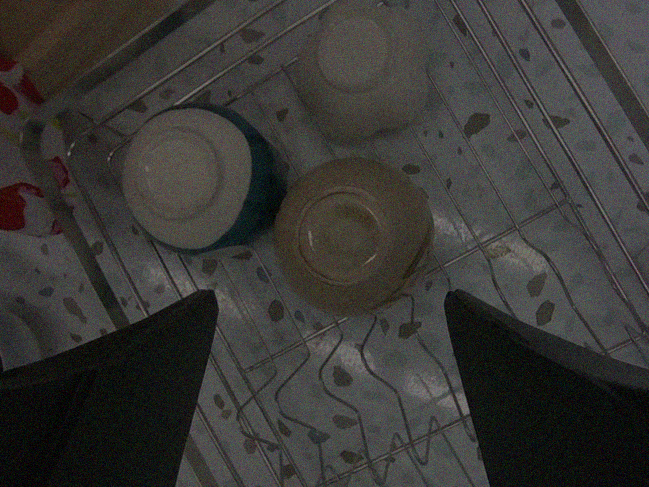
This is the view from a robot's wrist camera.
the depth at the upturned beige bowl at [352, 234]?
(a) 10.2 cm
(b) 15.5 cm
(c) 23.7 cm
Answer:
c
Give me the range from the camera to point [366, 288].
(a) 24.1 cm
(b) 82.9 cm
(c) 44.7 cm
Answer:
a
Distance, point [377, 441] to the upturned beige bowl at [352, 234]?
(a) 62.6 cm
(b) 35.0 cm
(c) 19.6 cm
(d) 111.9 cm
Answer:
c
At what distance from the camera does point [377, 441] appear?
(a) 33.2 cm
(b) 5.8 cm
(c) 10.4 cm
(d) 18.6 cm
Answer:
a
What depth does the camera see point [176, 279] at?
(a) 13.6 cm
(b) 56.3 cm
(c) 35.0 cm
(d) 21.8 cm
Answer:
c
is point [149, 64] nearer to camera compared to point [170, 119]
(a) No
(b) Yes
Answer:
a
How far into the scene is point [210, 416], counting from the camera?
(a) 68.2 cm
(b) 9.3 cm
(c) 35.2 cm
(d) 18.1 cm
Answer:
c
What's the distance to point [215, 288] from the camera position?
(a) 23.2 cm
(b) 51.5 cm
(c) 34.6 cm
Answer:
c
